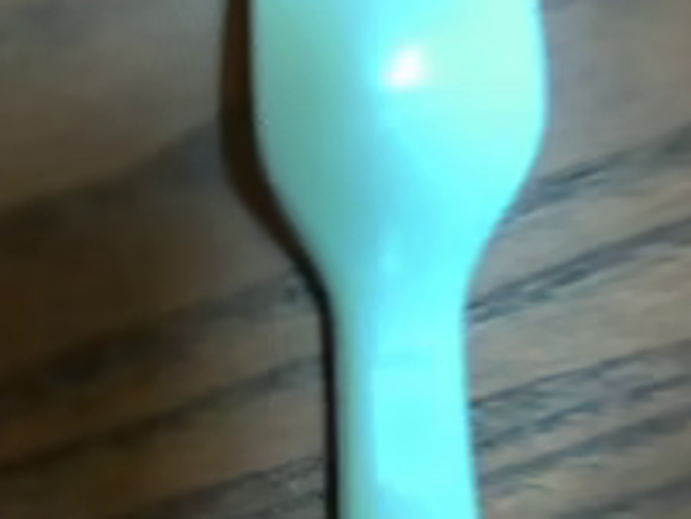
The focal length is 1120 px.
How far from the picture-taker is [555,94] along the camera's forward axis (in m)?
0.115

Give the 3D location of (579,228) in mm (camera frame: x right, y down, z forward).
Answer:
(23, -3, 116)

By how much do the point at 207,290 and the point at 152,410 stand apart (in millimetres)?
13

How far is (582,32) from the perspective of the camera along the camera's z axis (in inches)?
4.52

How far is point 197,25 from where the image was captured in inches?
4.28

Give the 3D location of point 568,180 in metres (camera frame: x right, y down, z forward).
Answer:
(0.021, -0.008, 0.116)

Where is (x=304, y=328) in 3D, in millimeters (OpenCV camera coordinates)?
(-5, 7, 113)

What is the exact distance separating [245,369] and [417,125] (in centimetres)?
2.9

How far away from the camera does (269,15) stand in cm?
10.7

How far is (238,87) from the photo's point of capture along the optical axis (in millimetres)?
110

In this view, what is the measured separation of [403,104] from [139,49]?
0.026 m

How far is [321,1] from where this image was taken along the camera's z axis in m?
0.106

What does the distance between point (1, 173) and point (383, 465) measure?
0.047 m

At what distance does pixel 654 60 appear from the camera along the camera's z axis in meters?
0.116

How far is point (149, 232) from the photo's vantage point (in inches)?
4.31

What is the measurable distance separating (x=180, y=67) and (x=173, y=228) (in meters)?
0.016

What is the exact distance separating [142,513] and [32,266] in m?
0.027

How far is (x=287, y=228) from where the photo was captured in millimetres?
112
